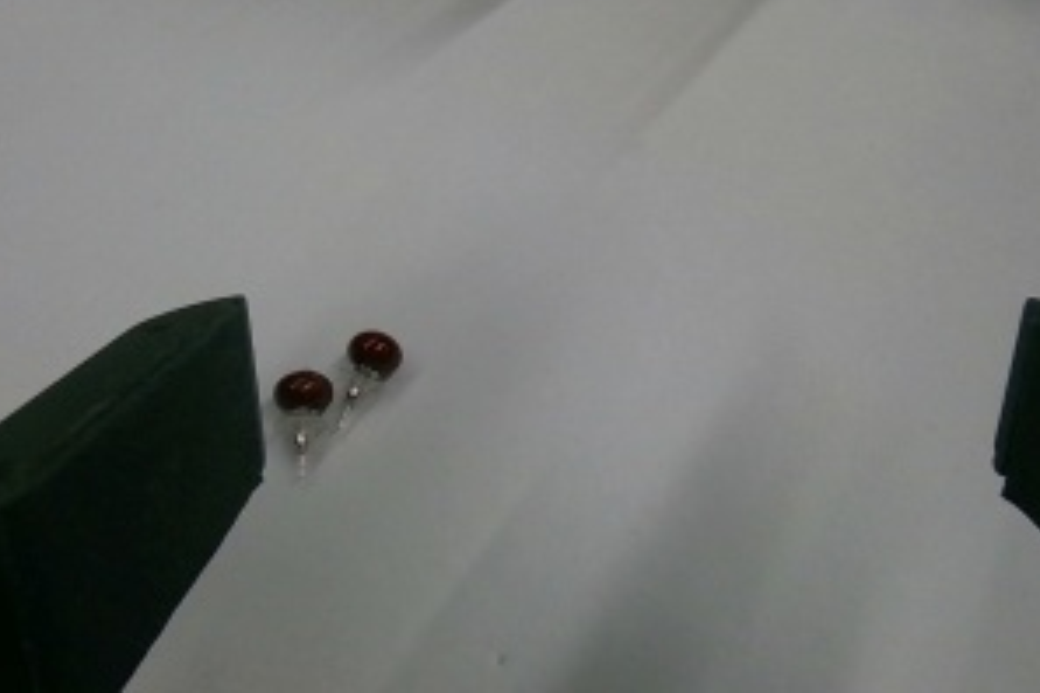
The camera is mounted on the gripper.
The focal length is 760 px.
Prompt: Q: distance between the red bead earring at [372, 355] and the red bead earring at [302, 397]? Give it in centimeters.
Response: 1.7 cm

